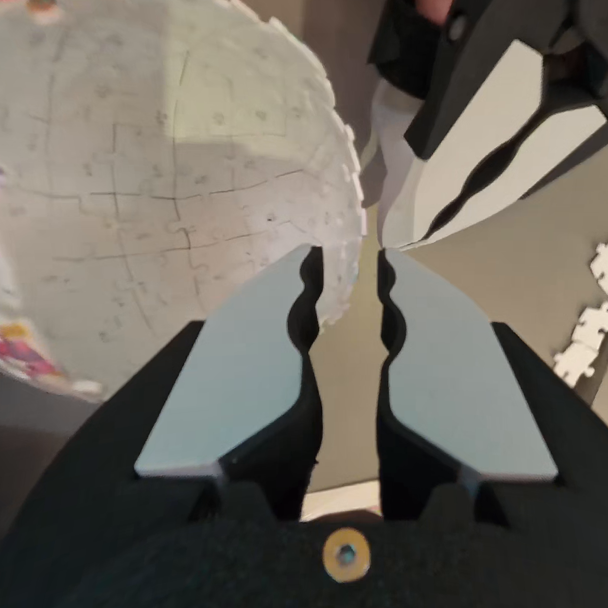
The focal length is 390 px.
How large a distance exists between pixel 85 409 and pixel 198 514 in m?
0.205

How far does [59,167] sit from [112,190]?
0.014 m

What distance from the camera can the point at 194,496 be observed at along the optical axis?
6.3cm

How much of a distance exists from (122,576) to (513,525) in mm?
51

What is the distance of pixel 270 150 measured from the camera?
136mm

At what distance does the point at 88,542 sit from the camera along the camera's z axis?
0.194 feet

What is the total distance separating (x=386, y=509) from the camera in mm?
285

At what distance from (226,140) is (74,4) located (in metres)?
0.051

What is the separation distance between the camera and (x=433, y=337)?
87mm

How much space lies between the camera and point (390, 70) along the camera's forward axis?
0.121m

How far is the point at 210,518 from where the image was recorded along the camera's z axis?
6.7 cm

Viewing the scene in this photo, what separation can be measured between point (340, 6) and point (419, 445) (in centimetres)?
19.5

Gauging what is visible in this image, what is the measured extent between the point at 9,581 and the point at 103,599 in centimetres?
1.6

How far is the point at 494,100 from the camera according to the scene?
0.107 m

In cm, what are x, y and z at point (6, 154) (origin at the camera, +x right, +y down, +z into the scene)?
(-5.1, -2.6, 7.4)

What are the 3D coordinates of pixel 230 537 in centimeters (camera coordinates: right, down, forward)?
(-0.9, 3.0, 5.4)

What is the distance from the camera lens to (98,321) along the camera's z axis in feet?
0.327

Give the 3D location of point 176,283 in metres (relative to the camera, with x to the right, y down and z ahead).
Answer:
(-0.037, -0.007, 0.123)
